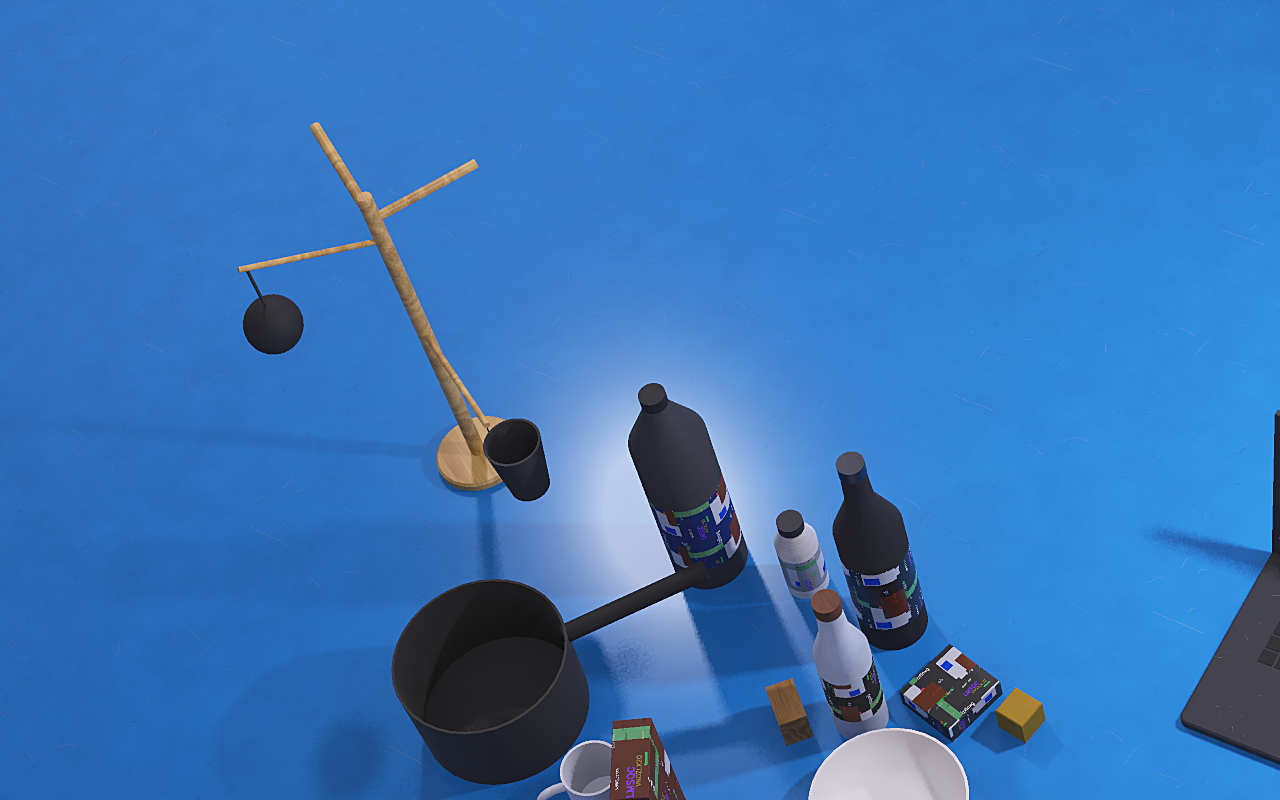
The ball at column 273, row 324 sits 2.98 meters from the camera.
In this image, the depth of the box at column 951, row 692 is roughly 2.93 meters.
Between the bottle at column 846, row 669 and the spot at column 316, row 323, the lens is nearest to the bottle at column 846, row 669.
